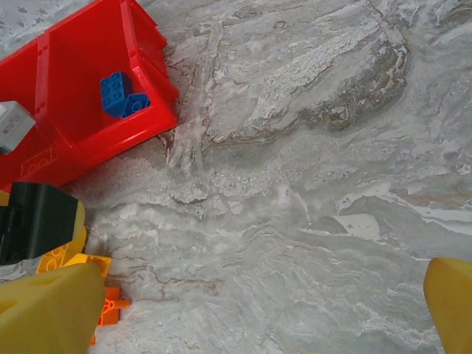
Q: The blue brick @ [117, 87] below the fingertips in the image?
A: no
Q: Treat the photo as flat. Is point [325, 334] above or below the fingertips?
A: below
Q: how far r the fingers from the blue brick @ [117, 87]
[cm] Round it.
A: 36
